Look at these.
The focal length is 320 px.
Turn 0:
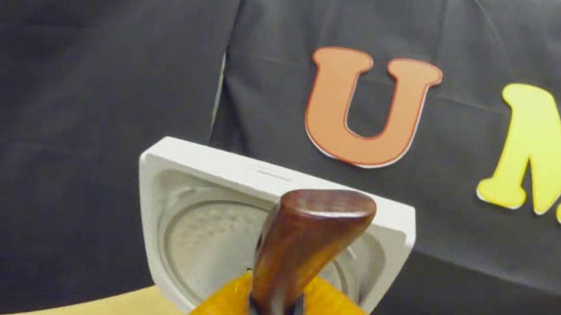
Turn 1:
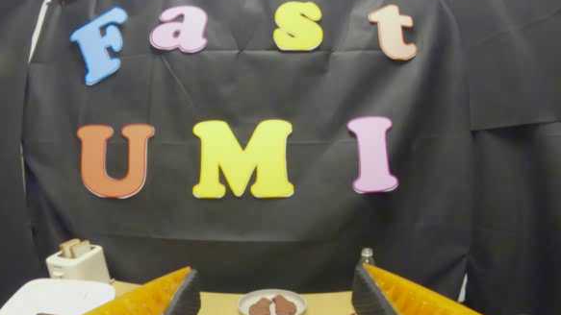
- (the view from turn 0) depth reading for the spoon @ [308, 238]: 0.08 meters
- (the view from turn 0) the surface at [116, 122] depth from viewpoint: 0.77 meters
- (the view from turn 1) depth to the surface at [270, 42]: 1.15 meters
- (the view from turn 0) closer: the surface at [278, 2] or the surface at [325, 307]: The surface at [325, 307]
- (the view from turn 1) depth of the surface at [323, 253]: 1.03 meters
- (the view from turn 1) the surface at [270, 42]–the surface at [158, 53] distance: 0.44 meters
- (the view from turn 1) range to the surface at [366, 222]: 1.05 meters
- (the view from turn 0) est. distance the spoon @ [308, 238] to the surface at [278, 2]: 0.82 meters
